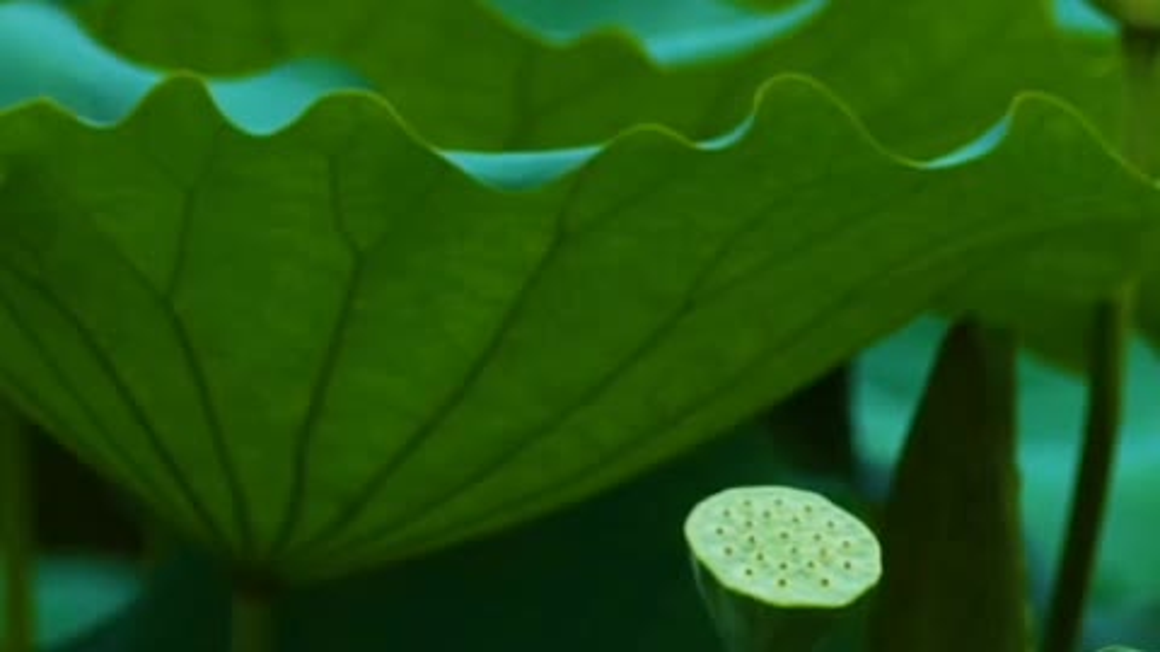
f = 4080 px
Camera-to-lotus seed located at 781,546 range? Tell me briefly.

Estimated at 5.3 ft.

